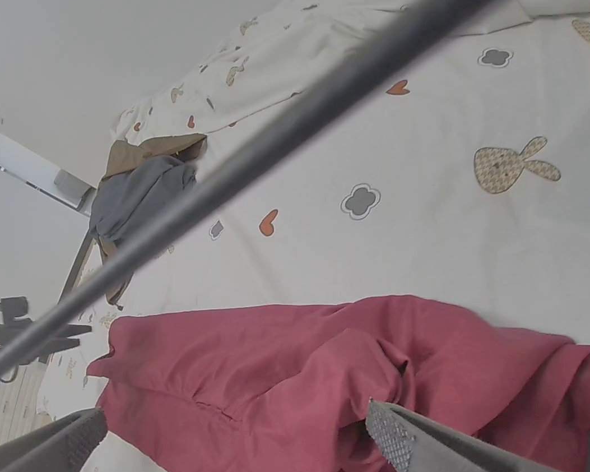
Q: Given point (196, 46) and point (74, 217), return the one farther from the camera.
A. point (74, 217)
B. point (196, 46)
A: A. point (74, 217)
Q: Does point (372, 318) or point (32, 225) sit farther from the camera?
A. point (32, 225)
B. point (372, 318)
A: A. point (32, 225)
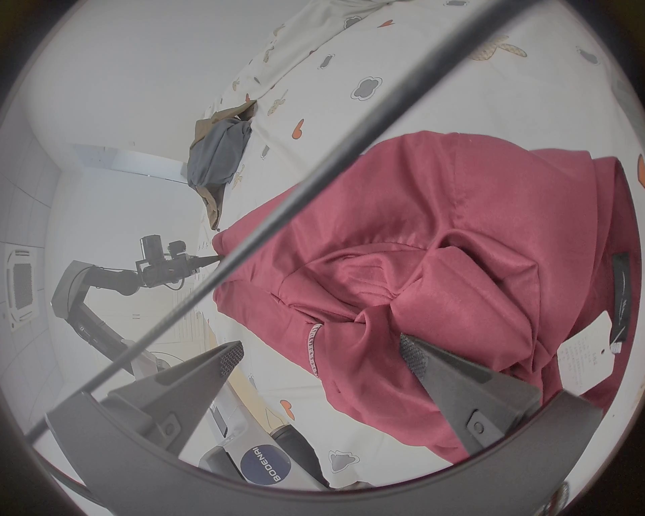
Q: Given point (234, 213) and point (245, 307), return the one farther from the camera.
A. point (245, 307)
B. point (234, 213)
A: B. point (234, 213)
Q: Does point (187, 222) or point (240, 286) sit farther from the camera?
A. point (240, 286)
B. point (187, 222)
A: B. point (187, 222)
